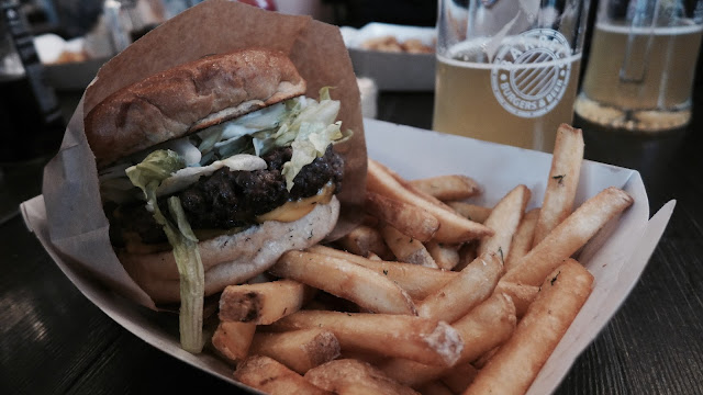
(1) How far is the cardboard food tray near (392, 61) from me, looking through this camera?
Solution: roughly 0.641 m
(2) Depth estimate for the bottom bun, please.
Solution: roughly 0.300 m
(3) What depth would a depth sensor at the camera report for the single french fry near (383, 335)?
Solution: roughly 0.246 m
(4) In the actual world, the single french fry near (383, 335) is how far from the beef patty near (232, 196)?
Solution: roughly 0.093 m
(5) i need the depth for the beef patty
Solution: roughly 0.293 m
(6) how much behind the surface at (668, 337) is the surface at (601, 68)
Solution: roughly 0.253 m
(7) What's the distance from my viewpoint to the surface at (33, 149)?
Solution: roughly 0.569 m
